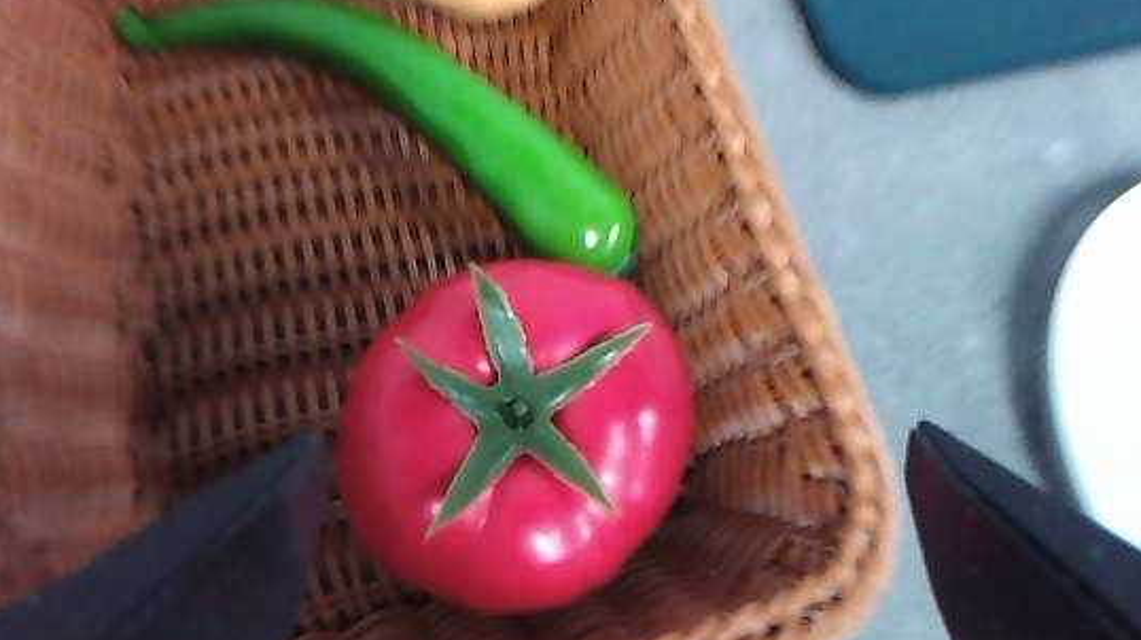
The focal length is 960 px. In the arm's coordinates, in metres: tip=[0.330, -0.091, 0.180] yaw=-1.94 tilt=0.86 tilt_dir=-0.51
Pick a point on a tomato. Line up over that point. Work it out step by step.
Tomato: pixel (520, 437)
Spot straight below the gripper: (563, 560)
Error right in the picture ≈ -0.010 m
Error up in the picture ≈ 0.023 m
Picture right, in the arm's axes = (cos(yaw), sin(yaw)) = (cos(-1.94), sin(-1.94)) = (-0.361, -0.933)
Picture up, in the arm's axes = (-sin(yaw), cos(yaw)) = (0.933, -0.361)
Move = error right × picture right + error up × picture up = -0.010 × (-0.361, -0.933) + 0.023 × (0.933, -0.361) = (0.025, 0.001) m
New position = tip + move = (0.330, -0.091) + (0.025, 0.001) = (0.355, -0.090) m
Length of the move = √(0.025² + 0.001²) = 0.025 m
Lined up to begin with (within 0.02 m)? 0.025 ≥ 0.02, so no
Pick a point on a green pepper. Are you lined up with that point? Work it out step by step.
Green pepper: pixel (406, 96)
Spot straight below the gripper: (563, 560)
Error right in the picture ≈ -0.044 m
Error up in the picture ≈ 0.129 m
Picture right, in the arm's axes = (cos(yaw), sin(yaw)) = (cos(-1.94), sin(-1.94)) = (-0.361, -0.933)
Picture up, in the arm's axes = (-sin(yaw), cos(yaw)) = (0.933, -0.361)
Move = error right × picture right + error up × picture up = -0.044 × (-0.361, -0.933) + 0.129 × (0.933, -0.361) = (0.136, -0.006) m
New position = tip + move = (0.330, -0.091) + (0.136, -0.006) = (0.466, -0.097) m
Length of the move = √(0.136² + (-0.006)²) = 0.136 m
Lined up (within 0.02 m)? 0.136 ≥ 0.02, so no
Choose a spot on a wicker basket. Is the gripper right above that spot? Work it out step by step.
Wicker basket: pixel (764, 246)
Spot straight below the gripper: (563, 560)
Error right in the picture ≈ 0.050 m
Error up in the picture ≈ 0.078 m
Picture right, in the arm's axes = (cos(yaw), sin(yaw)) = (cos(-1.94), sin(-1.94)) = (-0.361, -0.933)
Picture up, in the arm's axes = (-sin(yaw), cos(yaw)) = (0.933, -0.361)
Move = error right × picture right + error up × picture up = 0.050 × (-0.361, -0.933) + 0.078 × (0.933, -0.361) = (0.055, -0.075) m
New position = tip + move = (0.330, -0.091) + (0.055, -0.075) = (0.385, -0.166) m
Length of the move = √(0.055² + (-0.075)²) = 0.093 m
Lined up (within 0.02 m)? 0.093 ≥ 0.02, so no
